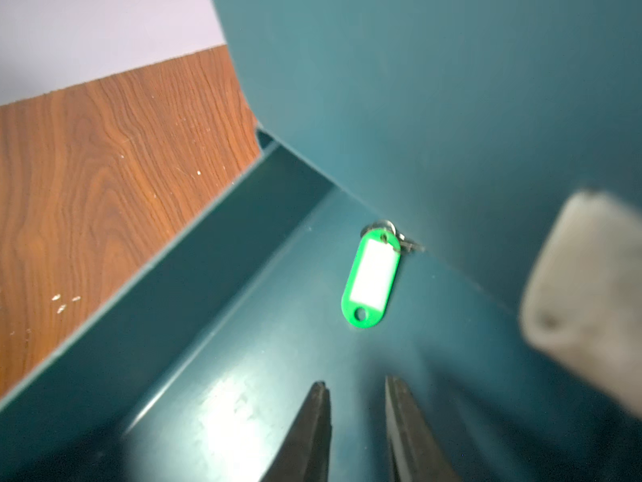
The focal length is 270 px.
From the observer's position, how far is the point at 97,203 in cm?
27.7

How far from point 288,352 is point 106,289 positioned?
0.179m

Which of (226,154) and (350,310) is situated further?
(226,154)

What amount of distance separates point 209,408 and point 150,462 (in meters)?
0.034

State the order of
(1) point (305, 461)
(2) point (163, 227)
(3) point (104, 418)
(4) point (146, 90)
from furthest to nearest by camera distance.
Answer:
(4) point (146, 90) > (2) point (163, 227) > (3) point (104, 418) > (1) point (305, 461)

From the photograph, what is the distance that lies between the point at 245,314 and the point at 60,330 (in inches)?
6.49

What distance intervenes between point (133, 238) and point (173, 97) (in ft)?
0.616

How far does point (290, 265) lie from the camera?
0.162 metres

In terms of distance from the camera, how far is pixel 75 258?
0.818 feet

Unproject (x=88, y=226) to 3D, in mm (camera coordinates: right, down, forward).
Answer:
(-212, -12, 265)

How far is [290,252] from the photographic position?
0.539 ft

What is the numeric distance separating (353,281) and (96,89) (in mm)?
416

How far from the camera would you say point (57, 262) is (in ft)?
0.817

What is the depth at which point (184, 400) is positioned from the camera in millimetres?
146

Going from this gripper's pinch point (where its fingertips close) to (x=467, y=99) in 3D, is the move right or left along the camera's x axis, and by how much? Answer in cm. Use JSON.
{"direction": "right", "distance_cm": 2.0}

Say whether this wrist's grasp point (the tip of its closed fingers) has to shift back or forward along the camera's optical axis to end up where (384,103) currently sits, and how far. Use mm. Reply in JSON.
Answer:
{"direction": "back", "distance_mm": 34}

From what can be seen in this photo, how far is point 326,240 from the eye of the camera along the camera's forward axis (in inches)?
6.40

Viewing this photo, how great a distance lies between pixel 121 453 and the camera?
0.466 feet

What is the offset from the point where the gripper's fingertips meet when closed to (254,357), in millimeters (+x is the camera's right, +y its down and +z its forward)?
(-43, 8, 54)

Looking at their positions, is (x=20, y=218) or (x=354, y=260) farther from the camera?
(x=20, y=218)

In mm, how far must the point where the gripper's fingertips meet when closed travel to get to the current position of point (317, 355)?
51

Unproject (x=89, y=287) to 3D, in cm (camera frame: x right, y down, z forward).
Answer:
(-18.8, 3.6, 23.5)

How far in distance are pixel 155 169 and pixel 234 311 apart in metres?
0.211

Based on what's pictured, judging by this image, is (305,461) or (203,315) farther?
(203,315)

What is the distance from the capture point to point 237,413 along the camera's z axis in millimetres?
141

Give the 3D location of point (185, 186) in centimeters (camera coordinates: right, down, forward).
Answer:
(-13.3, -5.0, 27.9)

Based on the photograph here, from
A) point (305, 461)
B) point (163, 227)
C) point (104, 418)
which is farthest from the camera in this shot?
point (163, 227)
